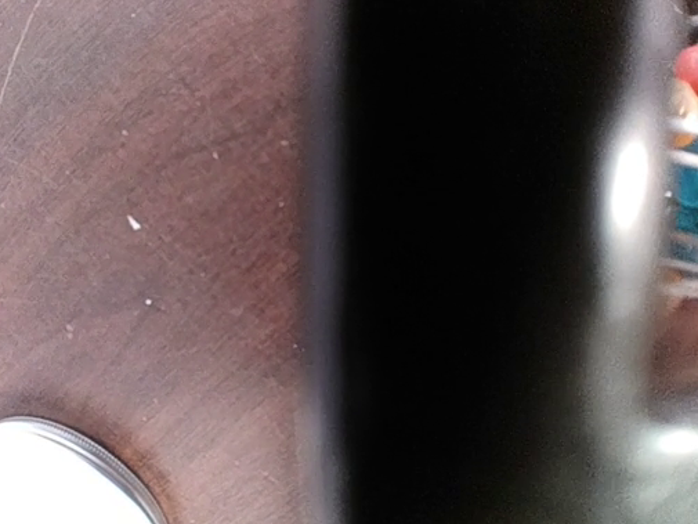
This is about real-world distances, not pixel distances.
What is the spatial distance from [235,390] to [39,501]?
0.097 metres

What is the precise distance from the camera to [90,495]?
0.130m

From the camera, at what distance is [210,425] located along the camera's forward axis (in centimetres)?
12.9

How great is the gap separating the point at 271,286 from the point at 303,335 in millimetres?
16

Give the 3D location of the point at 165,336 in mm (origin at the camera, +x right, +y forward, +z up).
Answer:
(-52, 123, -20)

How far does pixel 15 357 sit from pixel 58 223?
48 mm

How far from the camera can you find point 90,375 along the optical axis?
0.124m

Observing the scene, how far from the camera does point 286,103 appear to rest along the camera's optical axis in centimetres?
11.3

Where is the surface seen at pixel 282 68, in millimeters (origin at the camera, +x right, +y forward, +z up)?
(-18, 111, 49)

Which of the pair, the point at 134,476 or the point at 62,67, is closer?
the point at 62,67

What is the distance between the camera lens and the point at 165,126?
11.2 cm

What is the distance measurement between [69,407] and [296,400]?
0.074m

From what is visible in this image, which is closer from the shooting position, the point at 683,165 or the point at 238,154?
the point at 683,165

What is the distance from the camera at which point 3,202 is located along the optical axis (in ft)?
0.368

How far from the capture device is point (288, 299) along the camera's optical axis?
4.84 inches

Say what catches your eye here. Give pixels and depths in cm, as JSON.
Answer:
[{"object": "round lid", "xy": [58, 505], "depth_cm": 13.1}]

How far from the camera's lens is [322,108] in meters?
0.110

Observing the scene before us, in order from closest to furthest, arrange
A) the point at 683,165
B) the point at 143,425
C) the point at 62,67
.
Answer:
the point at 683,165, the point at 62,67, the point at 143,425
